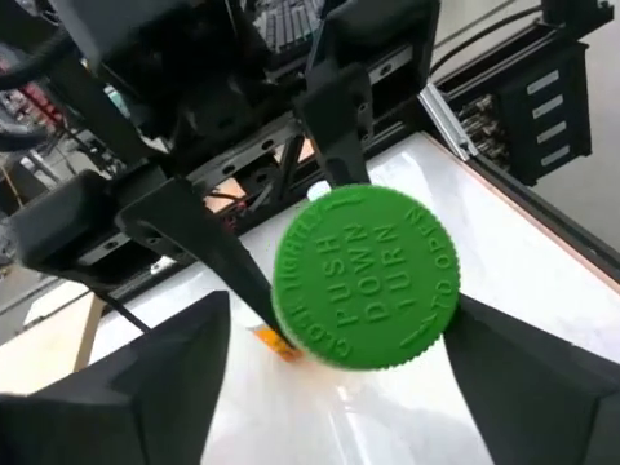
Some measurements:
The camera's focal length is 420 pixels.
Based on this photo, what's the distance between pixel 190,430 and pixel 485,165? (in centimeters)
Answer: 46.8cm.
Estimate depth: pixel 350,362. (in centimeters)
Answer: 9.2cm.
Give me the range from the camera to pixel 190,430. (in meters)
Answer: 0.078m.
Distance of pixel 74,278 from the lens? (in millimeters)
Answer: 170mm.
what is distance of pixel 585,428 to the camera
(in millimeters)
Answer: 61mm.
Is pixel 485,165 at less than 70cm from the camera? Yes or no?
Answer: Yes.
